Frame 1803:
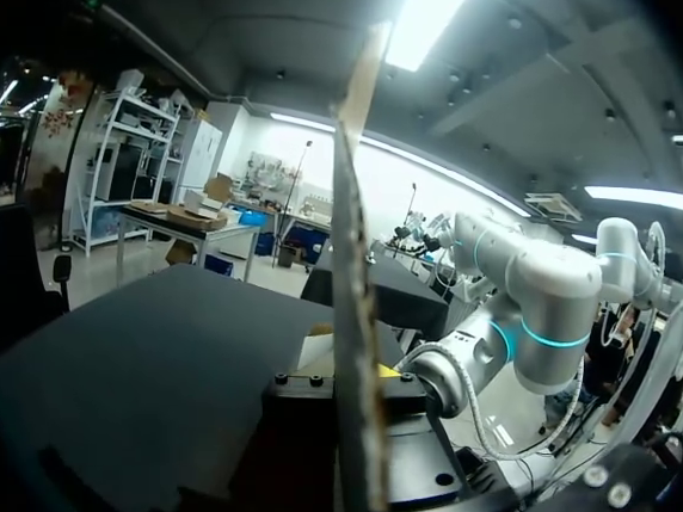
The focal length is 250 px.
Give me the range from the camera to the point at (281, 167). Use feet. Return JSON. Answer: {"answer_ft": 15.1}
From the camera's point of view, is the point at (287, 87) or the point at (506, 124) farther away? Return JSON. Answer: {"answer": "point at (287, 87)"}
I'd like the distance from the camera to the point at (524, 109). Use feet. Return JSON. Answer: {"answer_ft": 7.3}
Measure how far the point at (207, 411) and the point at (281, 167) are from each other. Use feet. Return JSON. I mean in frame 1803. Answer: {"answer_ft": 16.0}
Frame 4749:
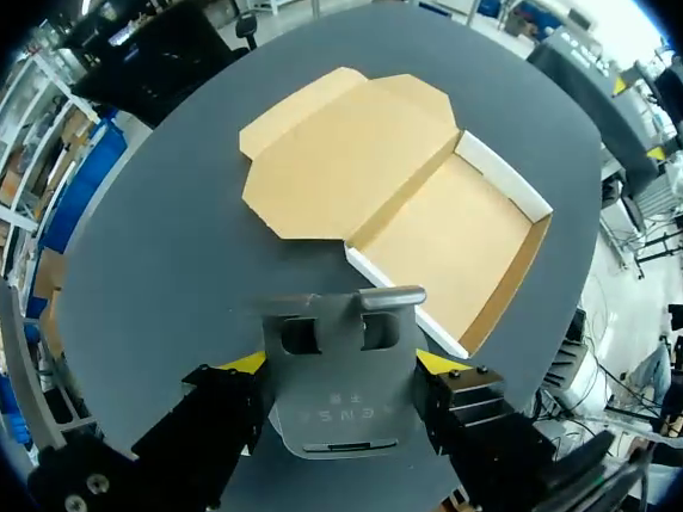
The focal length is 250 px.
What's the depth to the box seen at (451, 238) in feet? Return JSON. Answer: {"answer_ft": 0.8}
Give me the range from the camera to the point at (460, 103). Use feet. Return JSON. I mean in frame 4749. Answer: {"answer_ft": 1.0}
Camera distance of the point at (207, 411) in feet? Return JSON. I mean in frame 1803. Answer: {"answer_ft": 0.8}
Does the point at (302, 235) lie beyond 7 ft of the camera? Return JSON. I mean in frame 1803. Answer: {"answer": true}
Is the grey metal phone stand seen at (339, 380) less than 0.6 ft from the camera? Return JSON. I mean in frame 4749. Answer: {"answer": true}
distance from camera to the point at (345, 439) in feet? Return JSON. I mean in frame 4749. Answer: {"answer_ft": 0.3}
